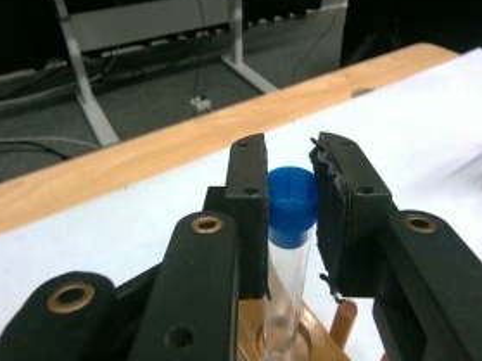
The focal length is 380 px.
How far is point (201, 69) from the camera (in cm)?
197.1
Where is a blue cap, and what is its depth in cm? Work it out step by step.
Position in the image: (292, 182)
Opposite edges: (292, 168), (292, 247)
Apparent span = 247 − 168 = 79 px
Real span ≈ 2.0 cm
Depth = focal length × real span ÷ apparent span = 380 × 2.0 ÷ 79 = 9.6 cm
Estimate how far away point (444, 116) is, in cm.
45.0
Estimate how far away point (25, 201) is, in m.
0.36
